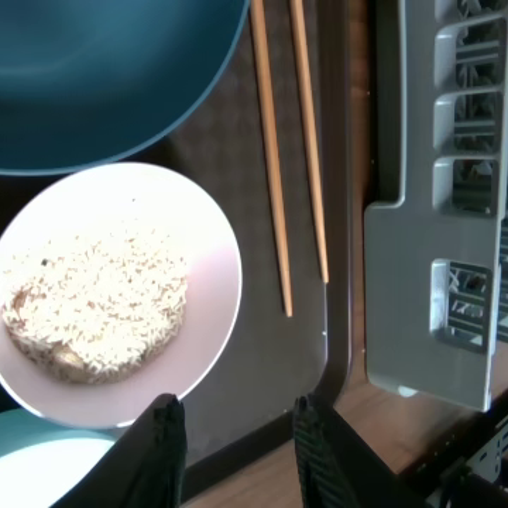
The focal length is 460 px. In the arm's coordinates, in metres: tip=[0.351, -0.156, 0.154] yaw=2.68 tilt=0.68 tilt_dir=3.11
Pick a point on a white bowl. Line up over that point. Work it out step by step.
White bowl: pixel (129, 189)
Going straight down, the gripper lands at: (45, 279)
Gap right in the image ≈ 0.035 m
Gap up in the image ≈ 0.041 m
Image right, in the arm's axes = (cos(yaw), sin(yaw)) = (cos(2.68), sin(2.68)) = (-0.895, 0.445)
Image up, in the arm's axes = (-sin(yaw), cos(yaw)) = (-0.445, -0.895)
Move = gap right · image right + gap up · image up = 0.035 · (-0.895, 0.445) + 0.041 · (-0.445, -0.895) = (-0.050, -0.021) m
Goal = tip + move = (0.351, -0.156) + (-0.050, -0.021) = (0.301, -0.177) m
Distance to move = √((-0.050)² + (-0.021)²) = 0.054 m
Already lined up (within 0.02 m)? 0.054 ≥ 0.02, so no
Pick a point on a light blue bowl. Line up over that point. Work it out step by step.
Light blue bowl: pixel (16, 459)
Going straight down, the gripper lands at: (45, 279)
Gap right in the image ≈ -0.026 m
Gap up in the image ≈ -0.056 m
Image right, in the arm's axes = (cos(yaw), sin(yaw)) = (cos(2.68), sin(2.68)) = (-0.895, 0.445)
Image up, in the arm's axes = (-sin(yaw), cos(yaw)) = (-0.445, -0.895)
Move = gap right · image right + gap up · image up = -0.026 · (-0.895, 0.445) + (-0.056) · (-0.445, -0.895) = (0.048, 0.039) m
Goal = tip + move = (0.351, -0.156) + (0.048, 0.039) = (0.399, -0.117) m
Distance to move = √(0.048² + 0.039²) = 0.062 m
Already lined up (within 0.02 m)? 0.062 ≥ 0.02, so no
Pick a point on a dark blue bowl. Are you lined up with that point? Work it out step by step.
Dark blue bowl: pixel (10, 86)
Going straight down, the gripper lands at: (45, 279)
Gap right in the image ≈ -0.007 m
Gap up in the image ≈ 0.085 m
Image right, in the arm's axes = (cos(yaw), sin(yaw)) = (cos(2.68), sin(2.68)) = (-0.895, 0.445)
Image up, in the arm's axes = (-sin(yaw), cos(yaw)) = (-0.445, -0.895)
Move = gap right · image right + gap up · image up = -0.007 · (-0.895, 0.445) + 0.085 · (-0.445, -0.895) = (-0.032, -0.079) m
Goal = tip + move = (0.351, -0.156) + (-0.032, -0.079) = (0.319, -0.235) m
Distance to move = √((-0.032)² + (-0.079)²) = 0.085 m
Lined up (within 0.02 m)? 0.085 ≥ 0.02, so no
